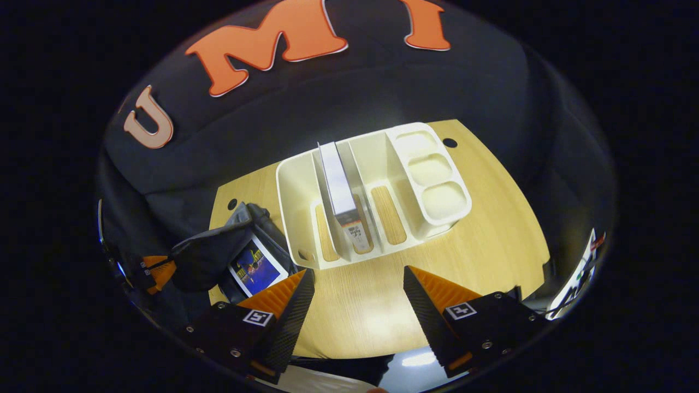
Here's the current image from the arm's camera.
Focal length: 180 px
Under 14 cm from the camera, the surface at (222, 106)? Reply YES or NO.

NO

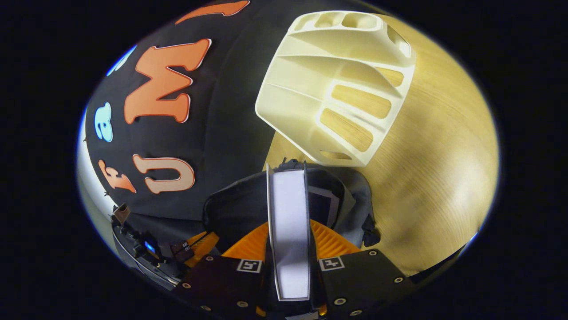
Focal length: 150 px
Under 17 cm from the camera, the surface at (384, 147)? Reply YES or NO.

NO

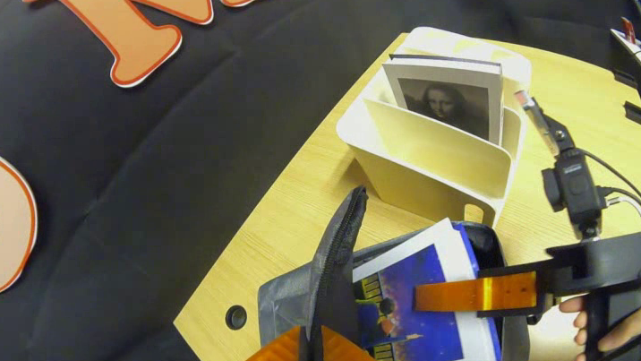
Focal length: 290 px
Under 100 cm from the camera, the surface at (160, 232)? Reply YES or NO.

YES

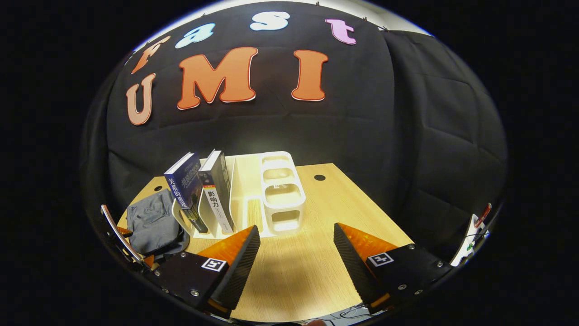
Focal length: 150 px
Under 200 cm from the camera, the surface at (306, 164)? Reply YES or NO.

YES

